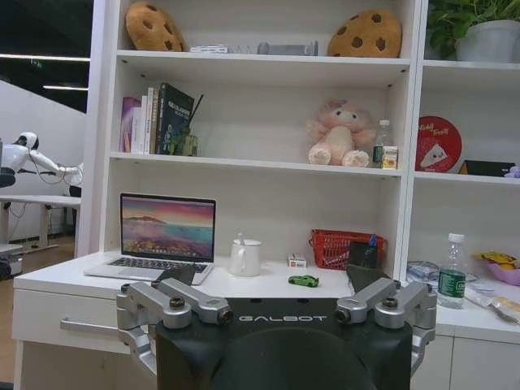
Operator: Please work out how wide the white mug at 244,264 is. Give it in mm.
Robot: 83
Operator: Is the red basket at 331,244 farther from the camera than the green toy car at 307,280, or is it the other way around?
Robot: red basket
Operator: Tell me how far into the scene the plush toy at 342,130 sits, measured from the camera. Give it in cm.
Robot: 112.0
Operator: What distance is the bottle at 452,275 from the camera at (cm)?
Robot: 75.3
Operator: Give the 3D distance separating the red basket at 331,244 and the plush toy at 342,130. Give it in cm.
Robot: 40.1
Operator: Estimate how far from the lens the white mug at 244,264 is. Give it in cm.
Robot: 91.1
